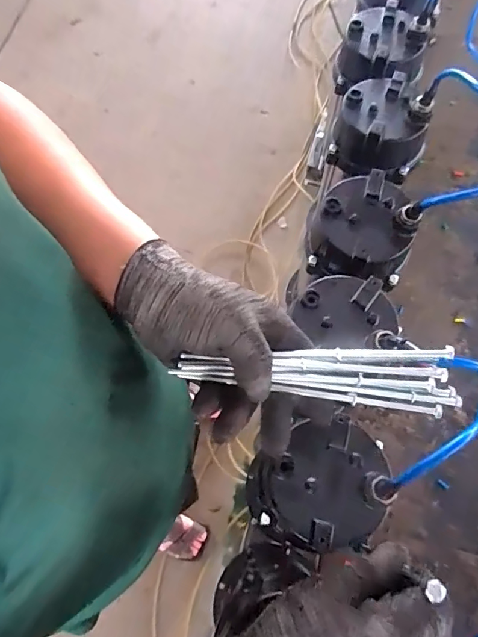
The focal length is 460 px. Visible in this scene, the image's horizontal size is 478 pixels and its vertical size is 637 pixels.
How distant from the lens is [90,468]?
31.0 cm

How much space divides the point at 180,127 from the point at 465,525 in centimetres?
184.2

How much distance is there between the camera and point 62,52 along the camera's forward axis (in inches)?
78.40

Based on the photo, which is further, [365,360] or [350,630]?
[365,360]

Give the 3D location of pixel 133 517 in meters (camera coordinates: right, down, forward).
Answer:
(-0.084, 0.157, 0.360)

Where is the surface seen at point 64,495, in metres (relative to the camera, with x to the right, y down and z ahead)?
(-0.111, 0.113, 0.289)

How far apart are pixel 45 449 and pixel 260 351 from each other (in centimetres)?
14.7

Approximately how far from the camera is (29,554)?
0.277 m

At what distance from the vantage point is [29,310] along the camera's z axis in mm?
275

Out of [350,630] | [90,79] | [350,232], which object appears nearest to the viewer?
[350,630]

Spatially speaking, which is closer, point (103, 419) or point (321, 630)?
point (321, 630)

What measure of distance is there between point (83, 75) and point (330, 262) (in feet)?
6.340

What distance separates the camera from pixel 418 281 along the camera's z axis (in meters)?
0.771

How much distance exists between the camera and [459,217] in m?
0.781

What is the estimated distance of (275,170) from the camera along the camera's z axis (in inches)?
67.06

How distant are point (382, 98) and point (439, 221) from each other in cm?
28.5

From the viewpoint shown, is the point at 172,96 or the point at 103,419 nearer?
the point at 103,419

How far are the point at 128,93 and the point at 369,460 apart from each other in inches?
79.59

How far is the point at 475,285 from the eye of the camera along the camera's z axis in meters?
0.756

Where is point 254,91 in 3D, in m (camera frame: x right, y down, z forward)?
(0.069, -0.980, 1.963)

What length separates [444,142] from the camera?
82.1 centimetres

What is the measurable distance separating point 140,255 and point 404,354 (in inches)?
7.97

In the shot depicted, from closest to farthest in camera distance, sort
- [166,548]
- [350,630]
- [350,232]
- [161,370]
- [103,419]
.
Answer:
[350,630] < [103,419] < [161,370] < [350,232] < [166,548]
